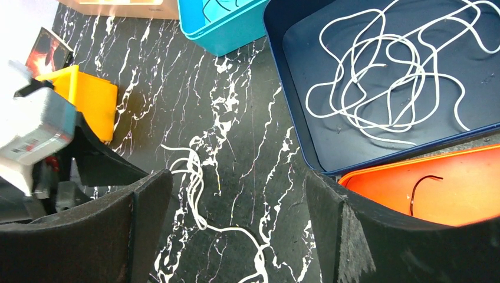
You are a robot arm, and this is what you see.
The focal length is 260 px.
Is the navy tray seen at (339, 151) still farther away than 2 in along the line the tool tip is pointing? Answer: yes
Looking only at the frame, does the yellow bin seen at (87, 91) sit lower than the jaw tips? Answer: No.
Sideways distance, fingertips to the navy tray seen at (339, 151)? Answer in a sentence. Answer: For the fingers to line up with the navy tray seen at (339, 151), the hand should shift 3.9 in to the right.
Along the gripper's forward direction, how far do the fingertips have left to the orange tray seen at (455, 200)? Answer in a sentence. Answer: The approach-axis offset between the TCP and the orange tray seen at (455, 200) is 0.5 in.
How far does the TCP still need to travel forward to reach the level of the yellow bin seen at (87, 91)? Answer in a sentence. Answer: The approach-axis offset between the TCP and the yellow bin is 10.0 in.
